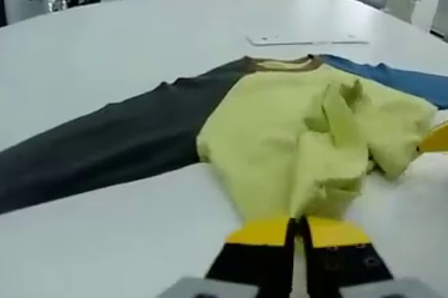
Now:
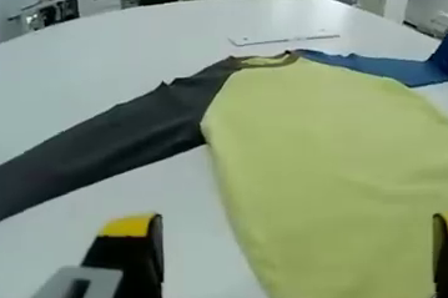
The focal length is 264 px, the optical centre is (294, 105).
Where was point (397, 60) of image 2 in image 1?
[429, 75]
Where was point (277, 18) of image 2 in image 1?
[302, 18]
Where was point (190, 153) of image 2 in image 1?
[181, 173]
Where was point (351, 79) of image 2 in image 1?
[377, 92]
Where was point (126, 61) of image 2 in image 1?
[132, 54]
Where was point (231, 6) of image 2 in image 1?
[254, 2]
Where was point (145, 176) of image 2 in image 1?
[127, 194]
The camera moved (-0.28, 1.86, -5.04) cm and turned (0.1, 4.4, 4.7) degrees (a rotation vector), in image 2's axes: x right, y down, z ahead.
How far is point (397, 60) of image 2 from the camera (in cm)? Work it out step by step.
Same point in image 1: (429, 75)
Lens distortion: too large to triangulate
Depth ≈ 57.6 cm
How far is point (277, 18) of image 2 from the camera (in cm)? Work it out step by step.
Same point in image 1: (302, 18)
Lens distortion: too large to triangulate
Depth ≈ 77.9 cm
